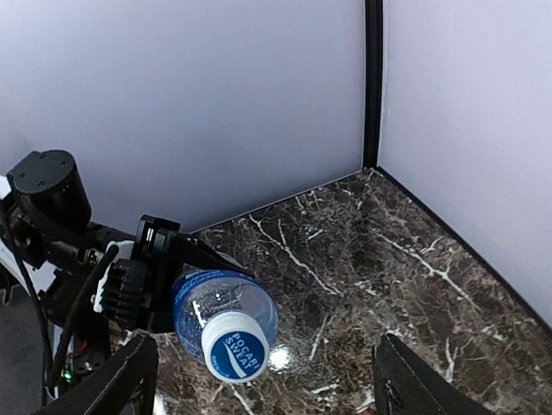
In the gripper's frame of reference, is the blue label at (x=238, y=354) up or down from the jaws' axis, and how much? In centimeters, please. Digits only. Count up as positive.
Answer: -3.5
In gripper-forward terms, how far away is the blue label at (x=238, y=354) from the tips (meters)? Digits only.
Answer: 0.024
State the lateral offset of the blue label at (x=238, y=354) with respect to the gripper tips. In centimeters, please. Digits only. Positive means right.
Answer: -1.3
